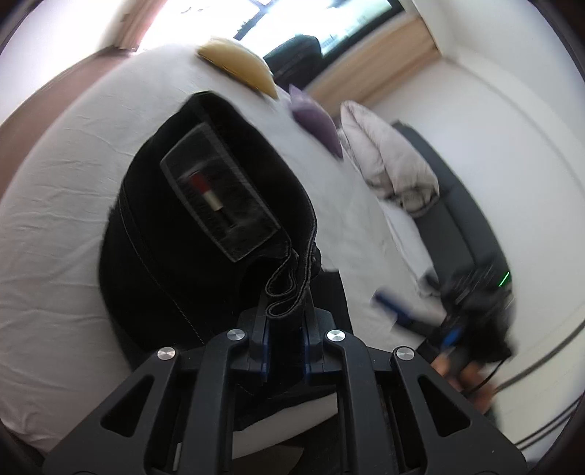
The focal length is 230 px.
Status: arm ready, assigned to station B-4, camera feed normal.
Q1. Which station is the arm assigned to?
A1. Station B-4

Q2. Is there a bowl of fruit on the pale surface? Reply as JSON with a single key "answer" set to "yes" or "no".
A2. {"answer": "no"}

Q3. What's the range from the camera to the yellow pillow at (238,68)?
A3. The camera sees the yellow pillow at (238,68) at a depth of 79 centimeters.

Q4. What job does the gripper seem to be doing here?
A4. It seems to be handling a piece of dark fabric, perhaps to fold or move it.

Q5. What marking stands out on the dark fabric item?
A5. It has a grey rectangular patch with a small red mark on it.

